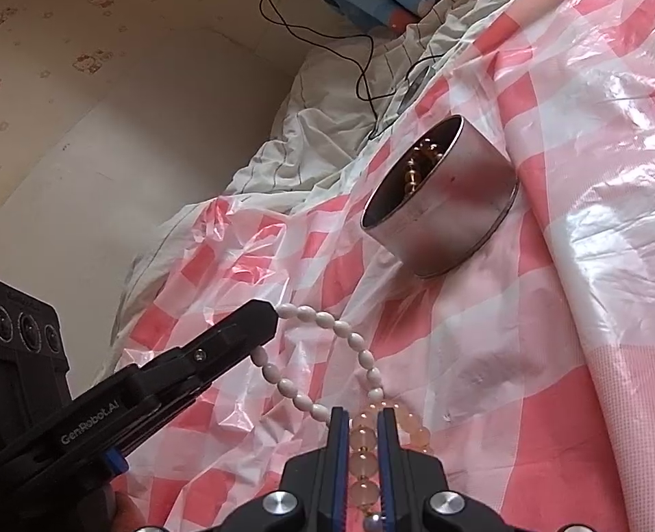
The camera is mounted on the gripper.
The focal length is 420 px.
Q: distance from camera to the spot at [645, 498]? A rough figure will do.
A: 0.06 meters
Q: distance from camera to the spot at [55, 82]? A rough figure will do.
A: 1.01 meters
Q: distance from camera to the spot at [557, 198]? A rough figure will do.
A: 0.15 meters
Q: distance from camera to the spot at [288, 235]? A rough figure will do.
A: 0.64 meters
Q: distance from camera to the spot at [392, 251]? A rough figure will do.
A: 0.26 meters
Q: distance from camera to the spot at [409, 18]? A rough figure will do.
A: 0.86 meters
